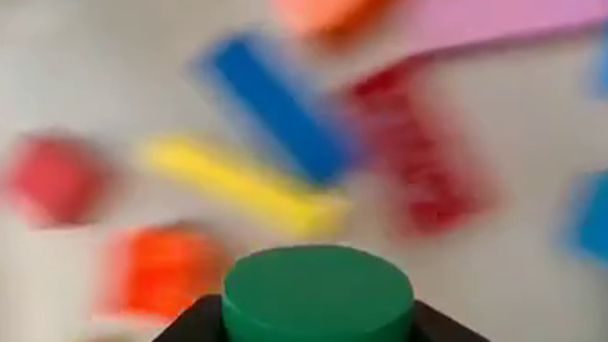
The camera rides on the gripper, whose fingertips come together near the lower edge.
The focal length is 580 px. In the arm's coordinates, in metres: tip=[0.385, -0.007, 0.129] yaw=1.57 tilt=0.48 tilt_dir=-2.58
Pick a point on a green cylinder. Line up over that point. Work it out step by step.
Green cylinder: pixel (317, 299)
Where the gripper would land: (294, 327)
Gap right in the image ≈ 0.007 m
Gap up in the image ≈ 0.007 m
Image right, in the arm's axes = (cos(yaw), sin(yaw)) = (cos(1.57), sin(1.57)) = (0.001, 1.000)
Image up, in the arm's axes = (-sin(yaw), cos(yaw)) = (-1.000, 0.001)
Move = gap right × image right + gap up × image up = 0.007 × (0.001, 1.000) + 0.007 × (-1.000, 0.001) = (-0.007, 0.007) m
Target = tip + move = (0.385, -0.007) + (-0.007, 0.007) = (0.378, 0.000) m
Length of the move = √((-0.007)² + 0.007²) = 0.010 m
Lined up already (within 0.02 m)? 0.010 < 0.02, so yes
